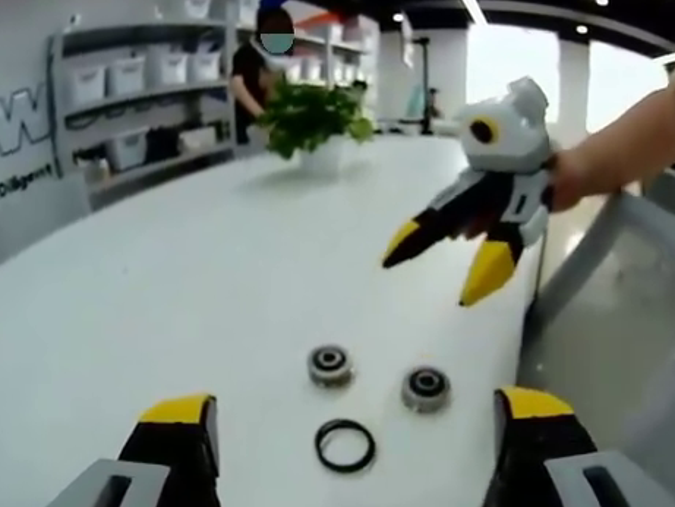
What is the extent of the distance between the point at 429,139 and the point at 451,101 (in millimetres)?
3926

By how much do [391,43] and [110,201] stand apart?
4.887m

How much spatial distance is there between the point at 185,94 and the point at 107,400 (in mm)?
2775

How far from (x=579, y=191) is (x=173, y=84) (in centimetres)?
237.7

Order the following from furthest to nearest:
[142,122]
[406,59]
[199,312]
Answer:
[142,122] → [406,59] → [199,312]

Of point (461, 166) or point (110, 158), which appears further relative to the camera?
point (110, 158)

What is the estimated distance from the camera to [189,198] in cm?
82.5

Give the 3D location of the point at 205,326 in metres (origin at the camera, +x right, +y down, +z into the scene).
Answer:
(-0.157, 0.086, 0.341)

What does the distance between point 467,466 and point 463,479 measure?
0.012 metres

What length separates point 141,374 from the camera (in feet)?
0.878

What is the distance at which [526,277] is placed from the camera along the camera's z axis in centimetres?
39.3

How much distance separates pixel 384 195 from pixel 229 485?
675 millimetres

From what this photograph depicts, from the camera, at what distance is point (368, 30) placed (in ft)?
12.289

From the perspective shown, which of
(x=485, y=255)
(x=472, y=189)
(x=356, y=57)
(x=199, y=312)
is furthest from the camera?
(x=356, y=57)

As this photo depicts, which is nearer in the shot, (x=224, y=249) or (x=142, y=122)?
(x=224, y=249)

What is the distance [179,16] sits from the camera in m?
1.618

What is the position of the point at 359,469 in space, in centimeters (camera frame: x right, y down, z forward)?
(1.4, 15.8, 18.8)

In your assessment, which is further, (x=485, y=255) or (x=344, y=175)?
(x=344, y=175)

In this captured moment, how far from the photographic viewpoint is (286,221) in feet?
2.006

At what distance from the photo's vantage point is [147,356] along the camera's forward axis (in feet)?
0.955

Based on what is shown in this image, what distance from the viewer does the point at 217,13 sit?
6.251 ft

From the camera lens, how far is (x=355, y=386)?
26.2 centimetres

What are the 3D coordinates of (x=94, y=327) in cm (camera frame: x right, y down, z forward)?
(-34.1, 10.3, 32.9)
